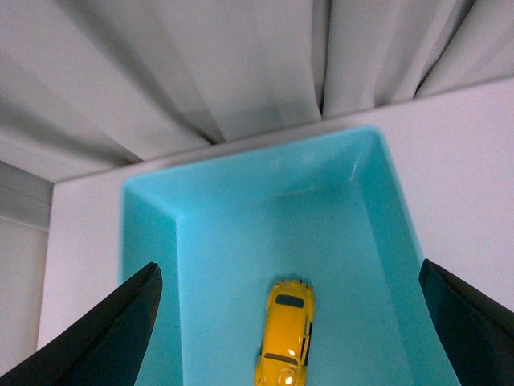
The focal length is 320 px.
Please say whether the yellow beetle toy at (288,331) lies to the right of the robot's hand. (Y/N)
Y.
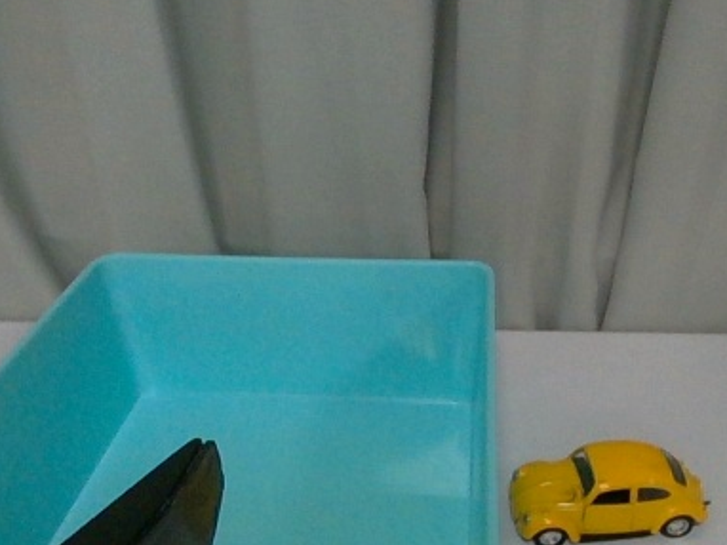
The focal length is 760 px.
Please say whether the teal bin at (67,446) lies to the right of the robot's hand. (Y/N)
N.
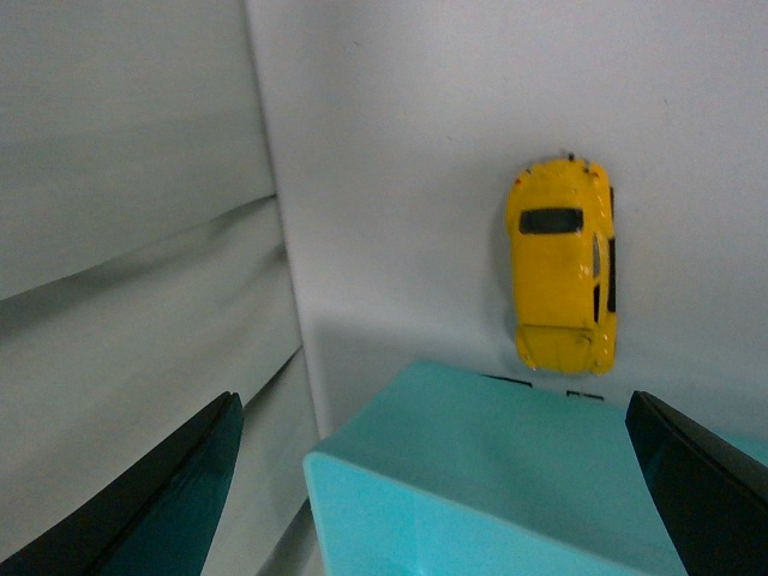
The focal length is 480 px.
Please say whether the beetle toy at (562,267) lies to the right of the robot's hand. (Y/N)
Y.
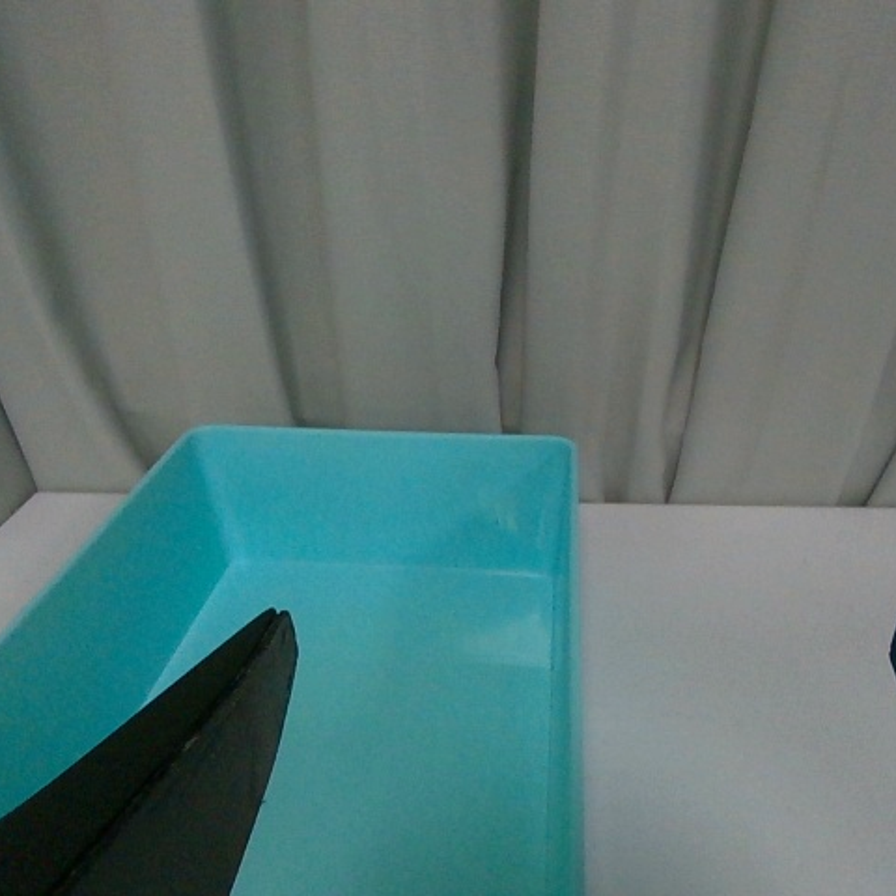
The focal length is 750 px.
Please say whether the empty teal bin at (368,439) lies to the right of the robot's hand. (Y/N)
N.
